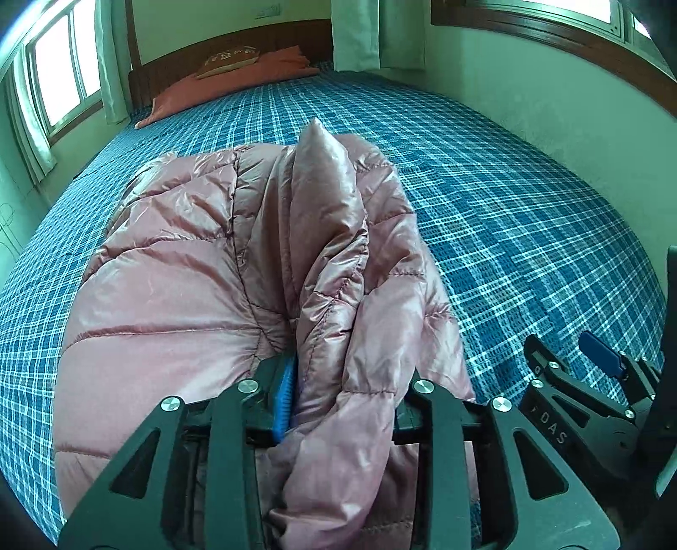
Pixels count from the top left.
- camera-to-orange pillow at pixel (237, 81) distance: 936 mm
- camera-to-shiny pink quilted puffer jacket at pixel (203, 271) distance: 167 mm
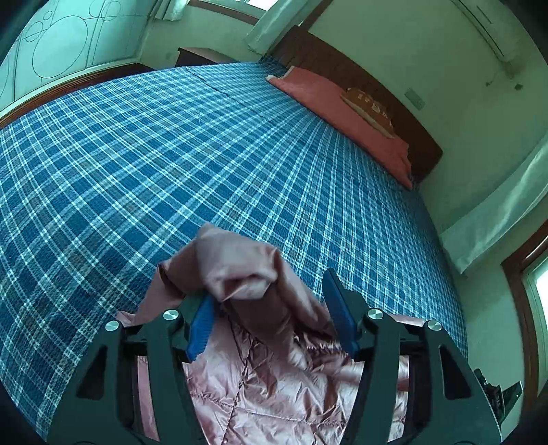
- camera-to-red pillow at pixel (329, 103) distance: 912 mm
- camera-to-spot at (283, 116) distance: 612 mm
